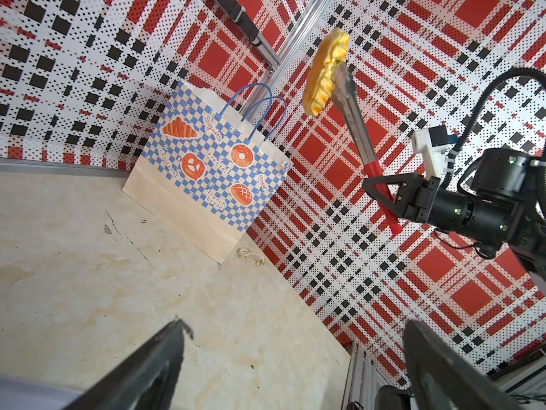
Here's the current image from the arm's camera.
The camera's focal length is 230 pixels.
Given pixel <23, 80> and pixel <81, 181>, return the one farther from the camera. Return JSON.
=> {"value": "pixel <81, 181>"}
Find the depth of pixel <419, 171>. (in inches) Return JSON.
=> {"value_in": 23.7}
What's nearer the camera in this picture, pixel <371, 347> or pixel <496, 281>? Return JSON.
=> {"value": "pixel <496, 281>"}
